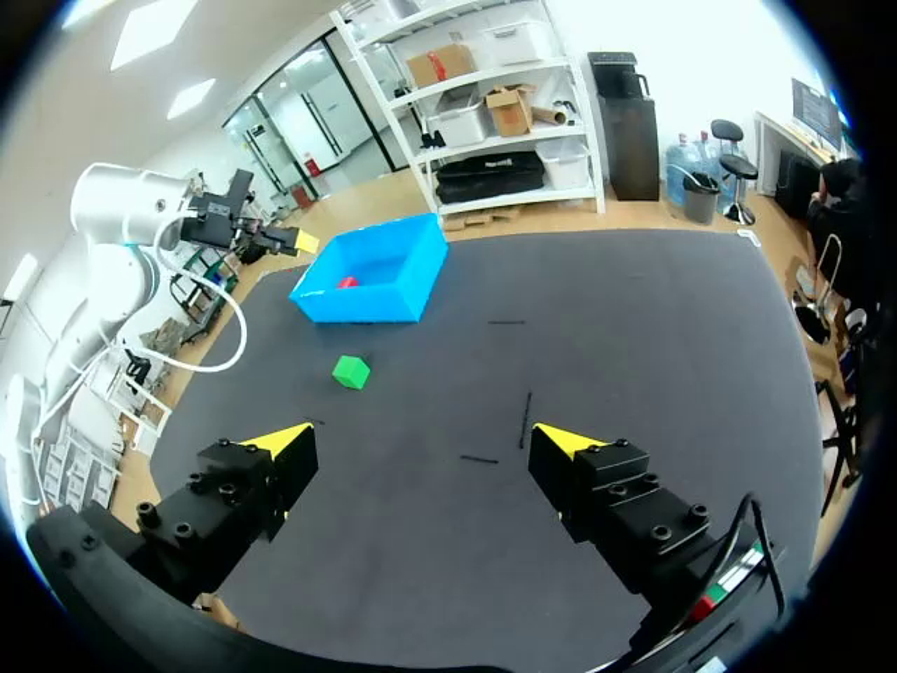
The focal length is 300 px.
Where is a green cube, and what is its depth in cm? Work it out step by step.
Position in the image: (351, 372)
Edges: (337, 362), (367, 380)
Size in pixels = √((367 − 337)² + (380 − 362)²) = 35 px
Physical size ≈ 4.5 cm
Depth = focal length × physical size ÷ size in pixels = 300 × 4.5 ÷ 35 = 38.6 cm
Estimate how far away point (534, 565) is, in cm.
17.0
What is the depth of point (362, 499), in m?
0.265
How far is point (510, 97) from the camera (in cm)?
113.2
